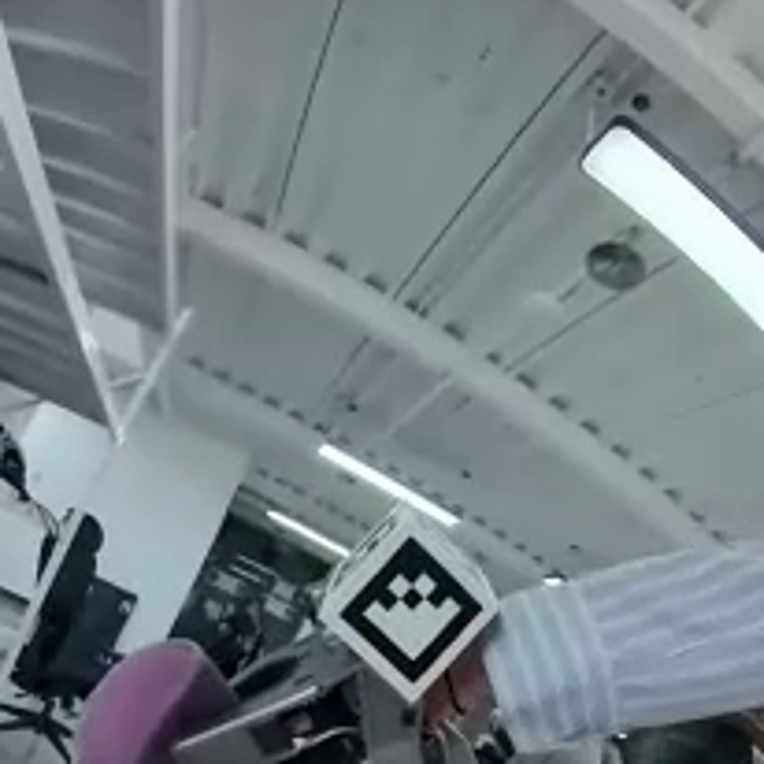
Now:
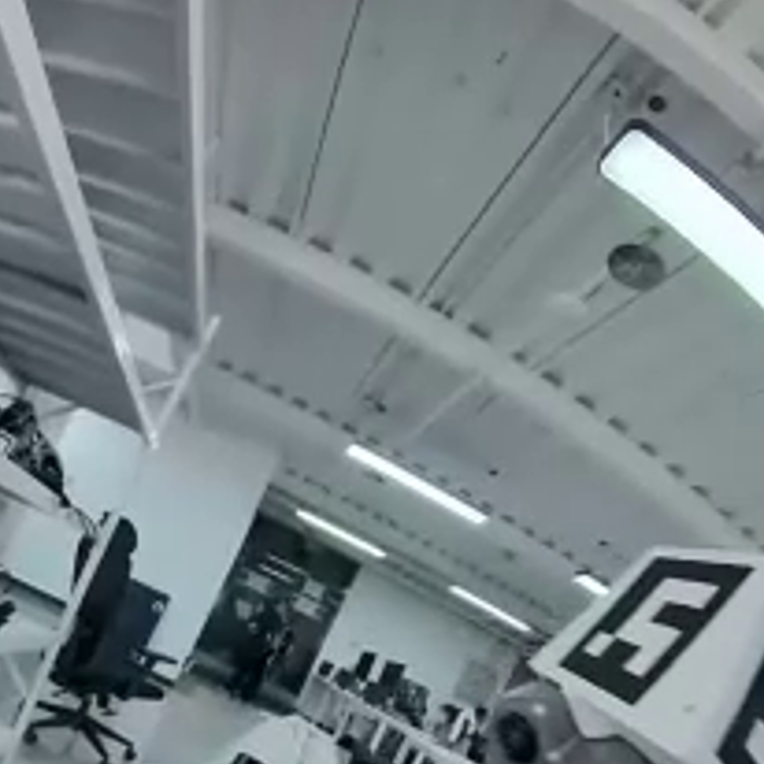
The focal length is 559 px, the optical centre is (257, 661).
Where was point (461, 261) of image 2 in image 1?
[438, 259]
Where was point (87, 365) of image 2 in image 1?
[50, 355]
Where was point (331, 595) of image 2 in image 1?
[302, 596]
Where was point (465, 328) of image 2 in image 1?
[440, 327]
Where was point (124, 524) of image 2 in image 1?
[88, 521]
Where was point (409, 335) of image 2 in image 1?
[384, 334]
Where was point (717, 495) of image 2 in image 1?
[689, 499]
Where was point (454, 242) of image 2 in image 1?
[431, 240]
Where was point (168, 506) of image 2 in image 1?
[136, 505]
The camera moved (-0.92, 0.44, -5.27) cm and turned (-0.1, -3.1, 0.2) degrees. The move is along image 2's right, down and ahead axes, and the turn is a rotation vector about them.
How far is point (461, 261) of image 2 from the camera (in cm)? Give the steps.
In image 1: (438, 259)
Lens distortion: too large to triangulate
Depth by eye: about 220.6 cm
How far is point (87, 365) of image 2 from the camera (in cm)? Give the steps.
In image 1: (50, 355)
Lens distortion: too large to triangulate
Depth by eye: about 148.4 cm
